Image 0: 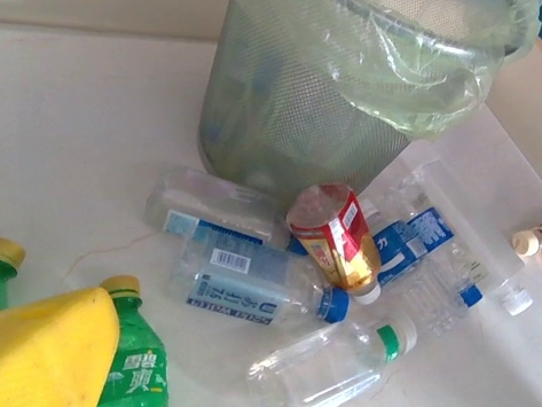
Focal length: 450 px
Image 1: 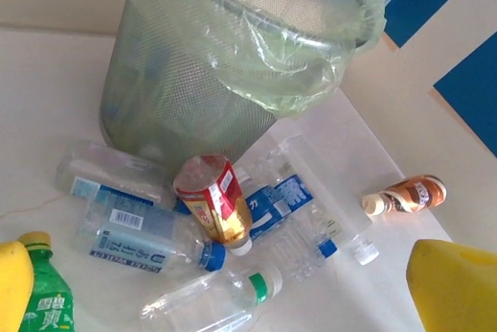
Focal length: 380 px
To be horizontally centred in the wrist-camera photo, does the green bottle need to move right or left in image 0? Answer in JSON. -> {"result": "right"}
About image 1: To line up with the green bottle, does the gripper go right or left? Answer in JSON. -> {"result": "left"}
